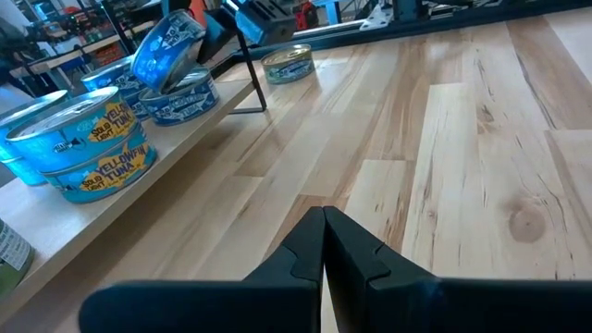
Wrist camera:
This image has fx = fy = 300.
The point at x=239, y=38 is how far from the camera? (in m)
The camera is 0.35 m from the point at x=239, y=38.
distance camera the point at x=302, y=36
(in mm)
626 mm from the camera.
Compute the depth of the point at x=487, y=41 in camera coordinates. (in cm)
Approximately 40 cm.
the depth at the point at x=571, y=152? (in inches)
Estimated at 8 in.
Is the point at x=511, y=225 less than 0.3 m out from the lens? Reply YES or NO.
YES.
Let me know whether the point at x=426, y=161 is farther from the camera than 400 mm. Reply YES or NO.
NO.
